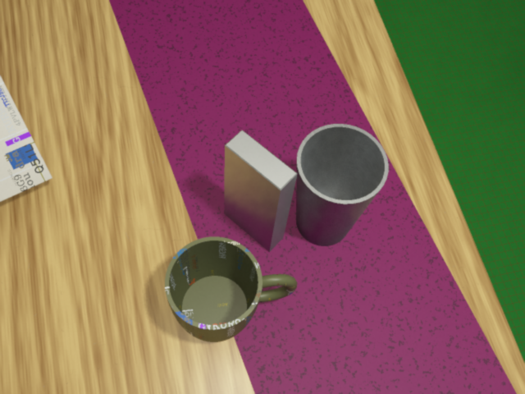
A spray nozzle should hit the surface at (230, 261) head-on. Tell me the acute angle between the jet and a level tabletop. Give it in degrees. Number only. 6
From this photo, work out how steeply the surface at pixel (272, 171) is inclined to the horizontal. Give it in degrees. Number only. 0
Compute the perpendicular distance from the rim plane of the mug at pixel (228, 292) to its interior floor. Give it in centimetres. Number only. 6.7
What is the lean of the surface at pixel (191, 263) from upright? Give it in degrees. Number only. 5
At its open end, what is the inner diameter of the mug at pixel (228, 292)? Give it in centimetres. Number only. 7.2
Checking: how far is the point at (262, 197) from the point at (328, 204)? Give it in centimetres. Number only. 5.4
